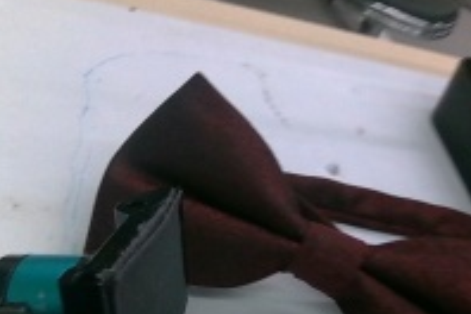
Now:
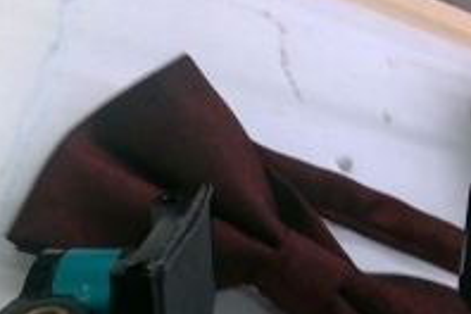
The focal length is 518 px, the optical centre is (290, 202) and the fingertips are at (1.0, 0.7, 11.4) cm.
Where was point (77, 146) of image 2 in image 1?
[119, 172]
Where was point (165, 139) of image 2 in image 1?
[193, 156]
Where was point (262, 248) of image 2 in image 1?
[288, 243]
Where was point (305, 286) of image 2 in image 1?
[331, 269]
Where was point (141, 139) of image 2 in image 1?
[171, 157]
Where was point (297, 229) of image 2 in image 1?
[317, 221]
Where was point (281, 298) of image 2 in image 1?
[315, 280]
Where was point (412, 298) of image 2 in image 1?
[427, 262]
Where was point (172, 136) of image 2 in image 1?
[198, 153]
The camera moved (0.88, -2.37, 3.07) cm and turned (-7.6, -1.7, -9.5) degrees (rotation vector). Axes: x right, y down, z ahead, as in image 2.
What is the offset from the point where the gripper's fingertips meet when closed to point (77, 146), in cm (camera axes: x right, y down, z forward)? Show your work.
Same point in image 1: (119, 172)
Lens distortion: small
With the camera's turn undone = (119, 172) rotated by (7.6, 1.7, 9.5) degrees = (146, 76)
Disparity in y = 76 - 146 = -70 px
Pixels from centre = 76 - 202 = -126 px
Depth = (focal length * move down - pixels from centre * move ahead) / disparity = (518 * (-2.37) - (-126) * 3.07) / (-70) = (-1227.66 - (-386.82)) / (-70) = -840.84 / (-70) = 12.0 cm
Right of the camera = (x - centre x) * depth / focal length = (77 - 290) * 12.0 / 518 = -4.9 cm
Down from the camera = (y - centre y) * depth / focal length = (146 - 202) * 12.0 / 518 = -1.3 cm
Offset = (right, down, depth) - fingertips = (-4.9, -1.3, 12.0) - (1.0, 0.7, 11.4) = (-5.9, -2.0, 0.6) cm
Would closing now pinch that exact spot? no
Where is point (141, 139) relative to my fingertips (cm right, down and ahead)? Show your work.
Same point in image 1: (171, 157)
Lens distortion: small
With the camera's turn undone = (171, 157) rotated by (7.6, 1.7, 9.5) degrees = (199, 69)
Disparity in y = 69 - 139 = -70 px
Pixels from centre = 69 - 202 = -133 px
Depth = (focal length * move down - pixels from centre * move ahead) / disparity = (518 * (-2.37) - (-133) * 3.07) / (-70) = (-1227.66 - (-408.31)) / (-70) = -819.35 / (-70) = 11.7 cm
Right of the camera = (x - centre x) * depth / focal length = (141 - 290) * 11.7 / 518 = -3.4 cm
Down from the camera = (y - centre y) * depth / focal length = (139 - 202) * 11.7 / 518 = -1.4 cm
Offset = (right, down, depth) - fingertips = (-3.4, -1.4, 11.7) - (1.0, 0.7, 11.4) = (-4.4, -2.1, 0.3) cm
Would closing now pinch that exact spot? no
